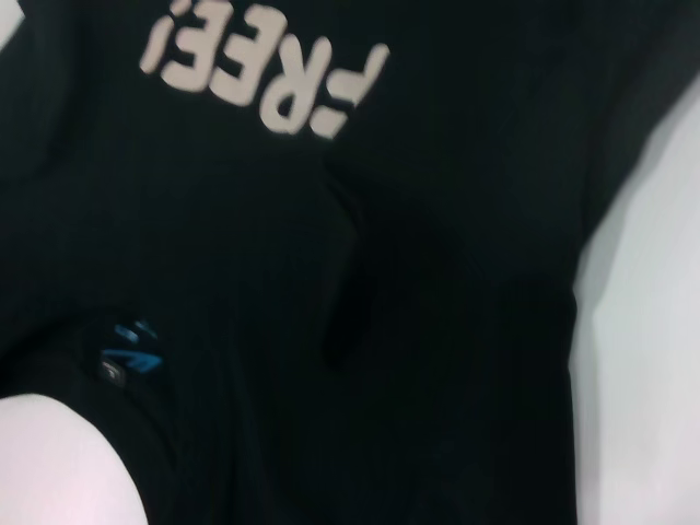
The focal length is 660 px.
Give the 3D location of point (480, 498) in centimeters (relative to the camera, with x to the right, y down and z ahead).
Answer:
(4.5, 8.6, 24.4)

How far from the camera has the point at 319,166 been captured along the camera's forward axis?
319 mm

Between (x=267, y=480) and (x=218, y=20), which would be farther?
(x=218, y=20)

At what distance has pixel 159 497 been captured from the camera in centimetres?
30.5

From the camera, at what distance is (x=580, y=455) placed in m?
0.231

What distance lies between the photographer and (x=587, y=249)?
247 millimetres

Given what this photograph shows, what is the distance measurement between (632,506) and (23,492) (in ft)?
0.993

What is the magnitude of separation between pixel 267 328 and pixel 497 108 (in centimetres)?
14.1

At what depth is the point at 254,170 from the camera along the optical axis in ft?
1.119

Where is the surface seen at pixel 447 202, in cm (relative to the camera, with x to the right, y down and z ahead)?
(3.8, -2.6, 28.0)

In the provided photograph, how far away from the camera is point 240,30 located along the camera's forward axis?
14.69 inches

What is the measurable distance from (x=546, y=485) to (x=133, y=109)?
313 millimetres

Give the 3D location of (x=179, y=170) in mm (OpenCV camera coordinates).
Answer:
(-98, -52, 370)

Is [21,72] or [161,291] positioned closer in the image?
[161,291]

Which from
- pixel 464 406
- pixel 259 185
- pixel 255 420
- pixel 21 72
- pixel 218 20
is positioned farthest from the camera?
pixel 21 72

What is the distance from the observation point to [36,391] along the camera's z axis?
371 millimetres

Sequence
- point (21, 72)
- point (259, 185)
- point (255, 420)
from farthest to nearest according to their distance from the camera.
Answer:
point (21, 72), point (259, 185), point (255, 420)

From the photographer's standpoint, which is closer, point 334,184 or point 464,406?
point 464,406

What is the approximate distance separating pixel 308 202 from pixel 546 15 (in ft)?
0.434

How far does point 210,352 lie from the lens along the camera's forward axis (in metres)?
0.319

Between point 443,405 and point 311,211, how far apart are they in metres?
0.113

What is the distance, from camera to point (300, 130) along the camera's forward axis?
13.07 inches

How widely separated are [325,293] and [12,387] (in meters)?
0.209
